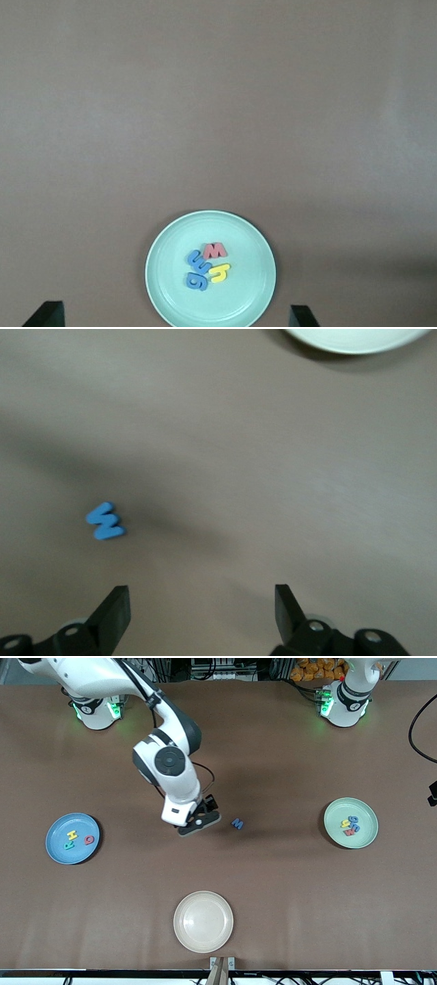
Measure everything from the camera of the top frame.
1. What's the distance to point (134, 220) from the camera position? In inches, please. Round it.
Roughly 23 inches.
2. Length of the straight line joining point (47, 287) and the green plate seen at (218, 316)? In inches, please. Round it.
11 inches or so.
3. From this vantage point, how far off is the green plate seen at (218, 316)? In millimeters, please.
About 592 millimeters.
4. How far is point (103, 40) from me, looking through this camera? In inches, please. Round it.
Estimated at 23 inches.
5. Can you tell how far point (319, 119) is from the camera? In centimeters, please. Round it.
61 centimeters from the camera.
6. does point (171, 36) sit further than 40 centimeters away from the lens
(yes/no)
Yes.
